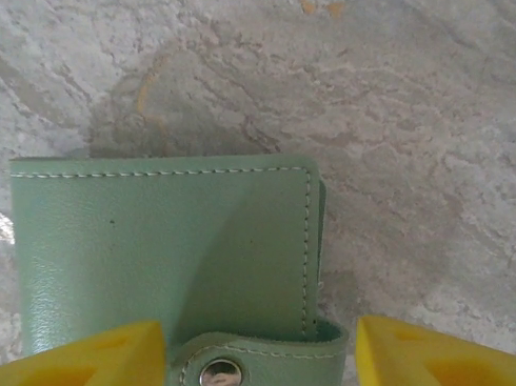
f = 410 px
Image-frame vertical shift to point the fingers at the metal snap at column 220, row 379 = down
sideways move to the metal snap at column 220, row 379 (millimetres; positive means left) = 9
